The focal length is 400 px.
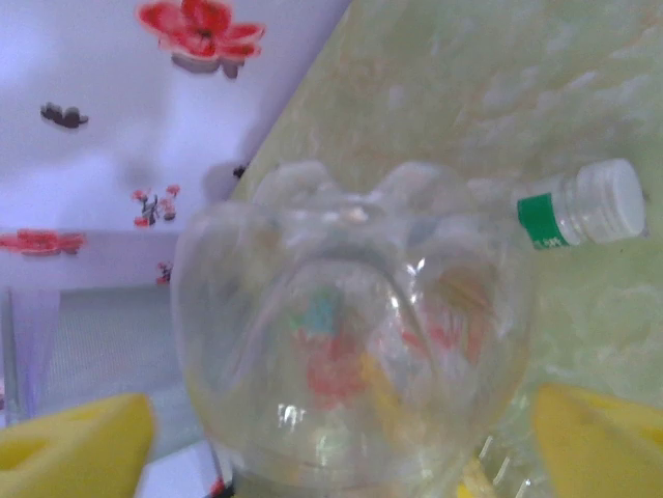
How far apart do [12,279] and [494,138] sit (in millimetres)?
753

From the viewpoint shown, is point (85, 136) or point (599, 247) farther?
point (85, 136)

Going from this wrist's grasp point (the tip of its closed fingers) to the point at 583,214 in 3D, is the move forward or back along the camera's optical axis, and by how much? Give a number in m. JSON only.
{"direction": "forward", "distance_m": 0.105}

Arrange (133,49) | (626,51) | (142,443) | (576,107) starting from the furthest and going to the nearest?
1. (133,49)
2. (576,107)
3. (626,51)
4. (142,443)

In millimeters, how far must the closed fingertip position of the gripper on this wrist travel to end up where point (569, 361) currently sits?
217

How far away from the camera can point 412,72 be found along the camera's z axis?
333mm

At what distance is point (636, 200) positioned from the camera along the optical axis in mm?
197

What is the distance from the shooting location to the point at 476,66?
0.947 feet

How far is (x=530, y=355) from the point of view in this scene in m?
0.270

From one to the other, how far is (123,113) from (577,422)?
495 millimetres

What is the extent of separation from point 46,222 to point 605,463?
0.670 meters

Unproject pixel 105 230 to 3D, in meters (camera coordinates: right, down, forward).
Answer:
(-0.356, -0.029, 0.623)

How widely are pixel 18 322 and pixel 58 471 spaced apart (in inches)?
30.60

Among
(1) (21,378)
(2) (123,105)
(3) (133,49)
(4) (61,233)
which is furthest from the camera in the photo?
(4) (61,233)

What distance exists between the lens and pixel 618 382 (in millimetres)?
230

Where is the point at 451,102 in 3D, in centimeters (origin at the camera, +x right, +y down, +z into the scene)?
(8.9, -11.2, 30.6)

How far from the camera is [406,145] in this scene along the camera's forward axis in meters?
0.343

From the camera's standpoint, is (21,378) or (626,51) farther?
(21,378)

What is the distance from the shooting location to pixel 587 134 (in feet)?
0.772

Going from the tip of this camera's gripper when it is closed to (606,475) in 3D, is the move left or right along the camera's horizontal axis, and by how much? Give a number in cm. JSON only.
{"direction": "right", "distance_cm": 4.5}

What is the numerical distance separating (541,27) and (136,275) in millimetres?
769

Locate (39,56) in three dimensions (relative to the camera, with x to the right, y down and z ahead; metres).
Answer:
(-0.265, -0.173, 0.359)

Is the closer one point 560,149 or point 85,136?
point 560,149

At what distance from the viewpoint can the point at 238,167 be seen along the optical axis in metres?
0.594

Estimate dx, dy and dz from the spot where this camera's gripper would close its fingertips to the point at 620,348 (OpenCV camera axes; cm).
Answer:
(16.2, 2.0, 13.6)

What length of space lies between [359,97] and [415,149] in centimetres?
9.0

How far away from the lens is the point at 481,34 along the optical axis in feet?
0.933
